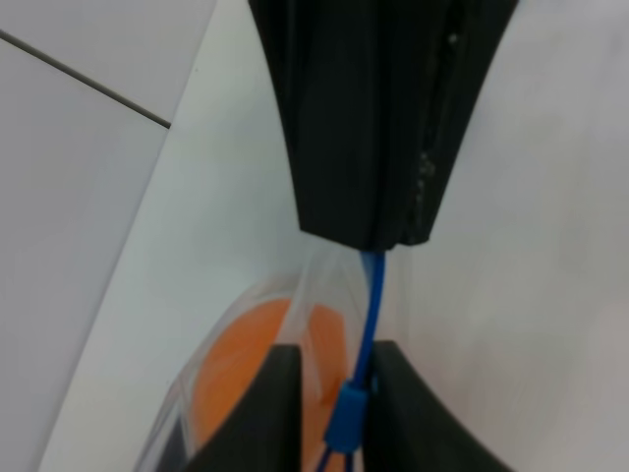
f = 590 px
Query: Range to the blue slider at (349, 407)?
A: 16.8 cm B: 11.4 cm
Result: B
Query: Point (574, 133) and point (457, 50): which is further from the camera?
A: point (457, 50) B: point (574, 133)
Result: B
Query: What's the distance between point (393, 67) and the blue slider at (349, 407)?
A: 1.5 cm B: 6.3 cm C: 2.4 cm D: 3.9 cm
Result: B
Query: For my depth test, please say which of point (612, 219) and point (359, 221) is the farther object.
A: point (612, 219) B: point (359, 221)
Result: A
